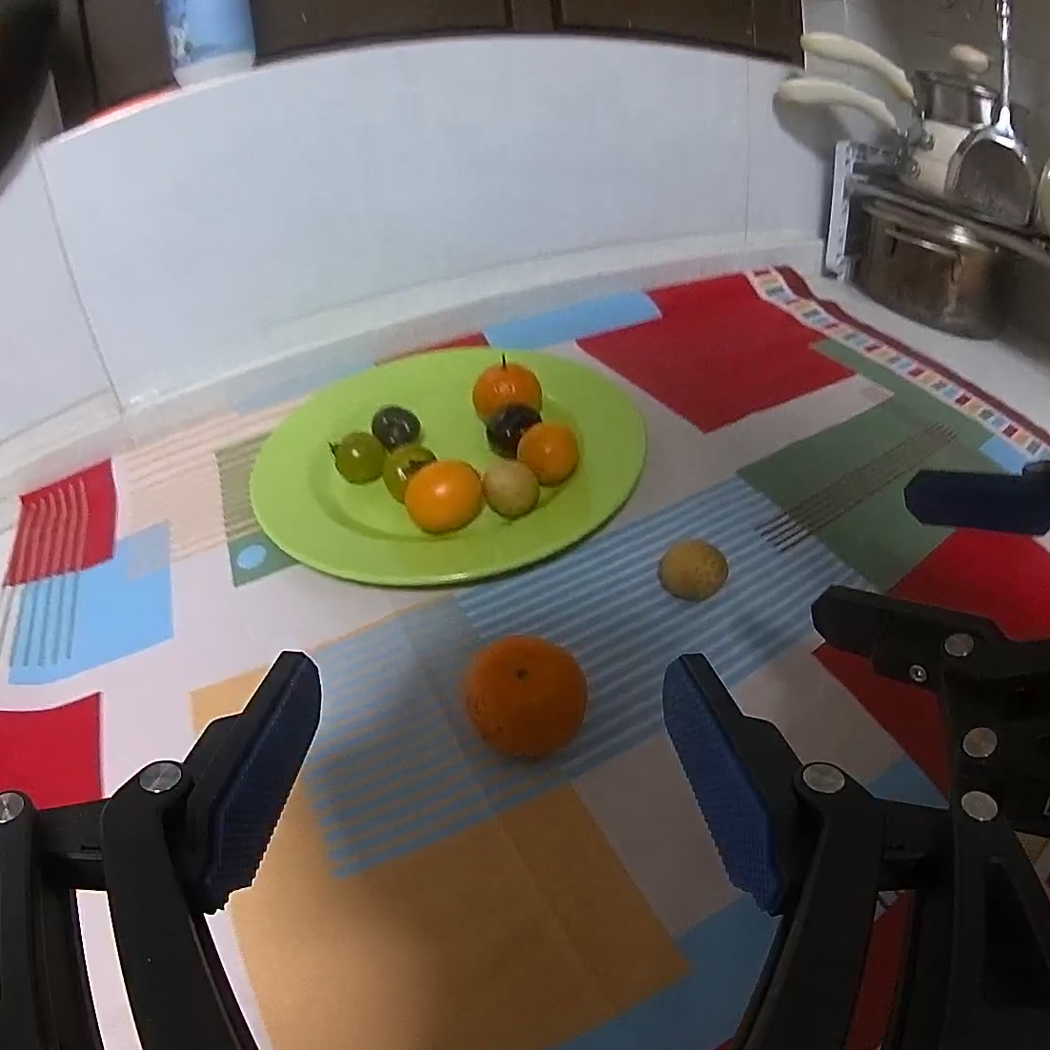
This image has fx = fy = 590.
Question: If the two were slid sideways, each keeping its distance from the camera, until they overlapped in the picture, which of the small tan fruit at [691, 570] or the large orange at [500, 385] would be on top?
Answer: the small tan fruit

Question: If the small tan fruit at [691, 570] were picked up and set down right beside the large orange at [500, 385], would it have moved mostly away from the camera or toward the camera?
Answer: away from the camera

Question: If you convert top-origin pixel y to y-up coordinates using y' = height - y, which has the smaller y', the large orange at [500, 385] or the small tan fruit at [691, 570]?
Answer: the small tan fruit

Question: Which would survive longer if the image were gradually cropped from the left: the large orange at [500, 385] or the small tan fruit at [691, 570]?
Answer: the small tan fruit

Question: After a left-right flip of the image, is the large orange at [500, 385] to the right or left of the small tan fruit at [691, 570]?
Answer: right

